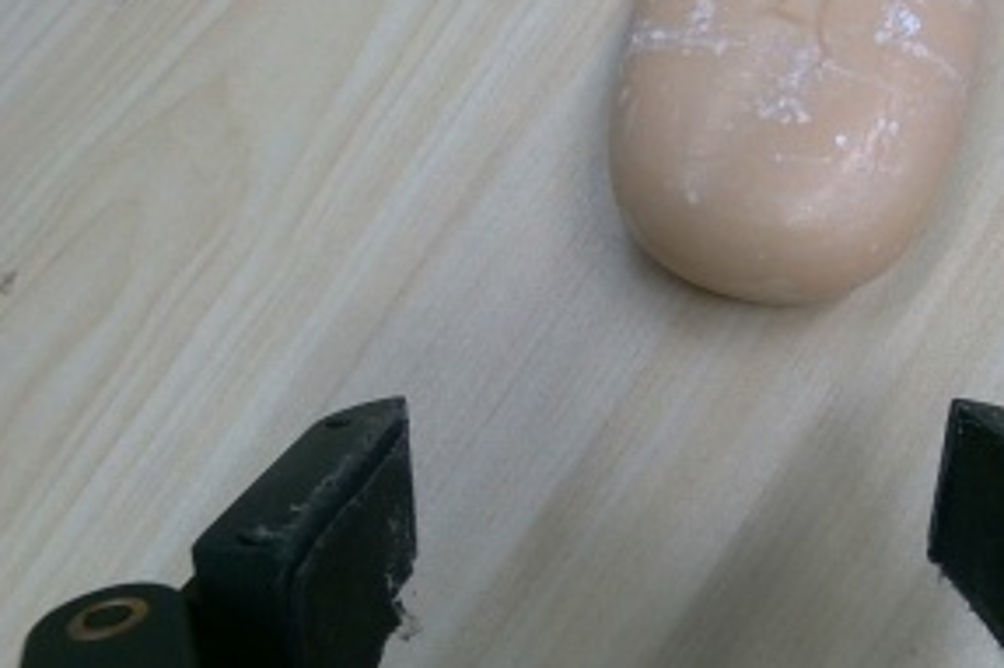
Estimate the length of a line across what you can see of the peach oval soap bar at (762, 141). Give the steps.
Actual size ≈ 5.5 cm
Endpoints: (610, 141), (956, 141)
Apparent size = 956 - 610 = 346 px
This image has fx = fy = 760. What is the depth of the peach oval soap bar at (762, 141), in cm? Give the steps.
Distance = focal length · actual size / apparent size = 760 · 5.5 / 346 = 12.1 cm
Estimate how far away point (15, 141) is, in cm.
16.1
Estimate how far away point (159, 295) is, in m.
0.150
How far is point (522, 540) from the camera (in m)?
0.134
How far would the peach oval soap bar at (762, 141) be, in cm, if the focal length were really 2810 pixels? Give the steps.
Distance = focal length · actual size / apparent size = 2810 · 5.5 / 346 = 44.7 cm
